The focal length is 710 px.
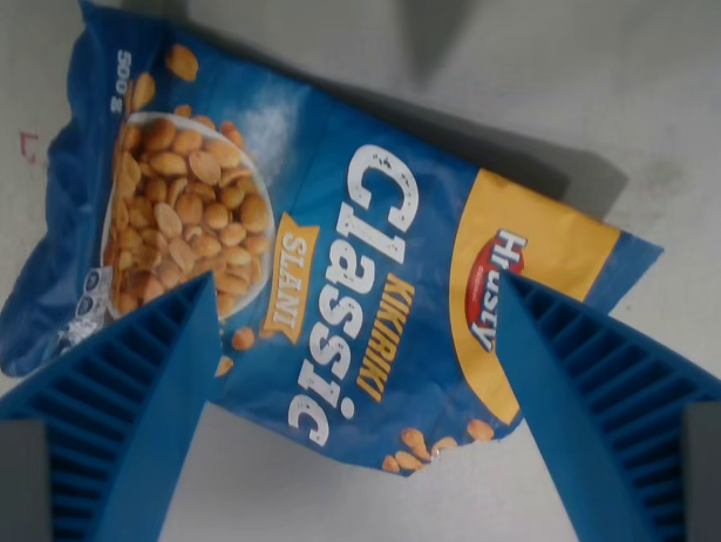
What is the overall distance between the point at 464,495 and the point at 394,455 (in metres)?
0.063

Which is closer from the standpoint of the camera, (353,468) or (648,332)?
(648,332)

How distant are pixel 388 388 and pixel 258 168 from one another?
10.2 cm

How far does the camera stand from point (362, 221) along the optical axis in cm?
26.8

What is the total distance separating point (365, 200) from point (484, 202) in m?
0.044

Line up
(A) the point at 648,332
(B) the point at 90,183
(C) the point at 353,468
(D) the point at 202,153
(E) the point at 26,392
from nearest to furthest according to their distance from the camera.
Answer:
(E) the point at 26,392, (B) the point at 90,183, (D) the point at 202,153, (A) the point at 648,332, (C) the point at 353,468

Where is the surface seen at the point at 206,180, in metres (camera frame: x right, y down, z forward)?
(-0.058, -0.034, 0.269)

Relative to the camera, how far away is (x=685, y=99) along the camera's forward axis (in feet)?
0.886

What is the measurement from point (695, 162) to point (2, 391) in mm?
305

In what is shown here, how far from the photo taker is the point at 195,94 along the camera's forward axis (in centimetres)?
25.9

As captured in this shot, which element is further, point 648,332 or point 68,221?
point 648,332

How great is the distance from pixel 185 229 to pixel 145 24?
75 millimetres

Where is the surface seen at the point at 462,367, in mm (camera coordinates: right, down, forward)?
(40, 38, 277)

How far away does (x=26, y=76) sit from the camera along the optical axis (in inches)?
10.43

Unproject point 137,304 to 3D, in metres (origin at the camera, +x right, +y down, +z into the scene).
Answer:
(-0.091, 0.014, 0.291)

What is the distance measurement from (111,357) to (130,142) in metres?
0.165

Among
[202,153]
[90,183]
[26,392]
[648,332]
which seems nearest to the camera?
[26,392]

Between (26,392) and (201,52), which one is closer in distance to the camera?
(26,392)

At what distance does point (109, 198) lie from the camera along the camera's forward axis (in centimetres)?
24.7

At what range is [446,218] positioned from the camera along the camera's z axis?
0.864 feet

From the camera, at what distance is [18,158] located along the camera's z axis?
276 mm

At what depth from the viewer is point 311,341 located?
0.955 feet

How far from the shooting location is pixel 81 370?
112 mm
